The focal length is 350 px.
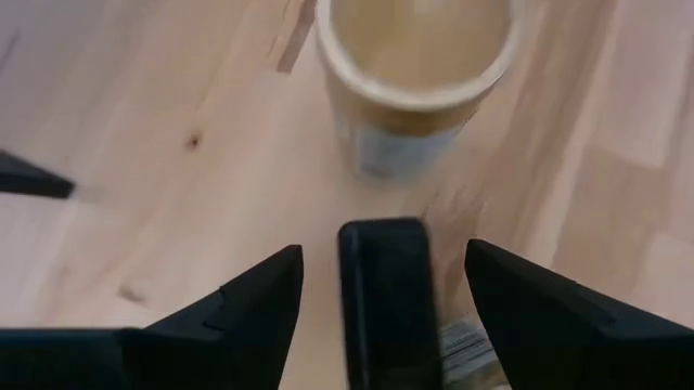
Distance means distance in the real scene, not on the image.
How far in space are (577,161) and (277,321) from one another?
0.643 ft

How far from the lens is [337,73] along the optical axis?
0.096 metres

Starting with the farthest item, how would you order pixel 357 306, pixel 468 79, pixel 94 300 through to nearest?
pixel 94 300, pixel 357 306, pixel 468 79

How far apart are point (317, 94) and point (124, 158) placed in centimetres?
12.3

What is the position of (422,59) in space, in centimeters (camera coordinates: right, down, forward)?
(2.0, -3.8, 9.5)

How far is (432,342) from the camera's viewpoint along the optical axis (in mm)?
112

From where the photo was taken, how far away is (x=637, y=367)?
0.166 ft

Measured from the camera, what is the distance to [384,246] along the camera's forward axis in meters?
0.117

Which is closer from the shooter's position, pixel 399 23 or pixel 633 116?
pixel 399 23

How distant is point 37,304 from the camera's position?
0.650 ft

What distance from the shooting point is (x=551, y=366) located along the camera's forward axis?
0.069m

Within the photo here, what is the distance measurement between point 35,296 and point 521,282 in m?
0.253

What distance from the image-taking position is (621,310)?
64 millimetres

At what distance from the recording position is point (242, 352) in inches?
2.73

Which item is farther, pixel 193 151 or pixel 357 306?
pixel 193 151

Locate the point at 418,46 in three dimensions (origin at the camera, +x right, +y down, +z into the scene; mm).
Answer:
(19, -42, 97)

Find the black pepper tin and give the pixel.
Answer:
(385,298)

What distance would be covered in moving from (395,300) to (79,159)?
0.691 feet
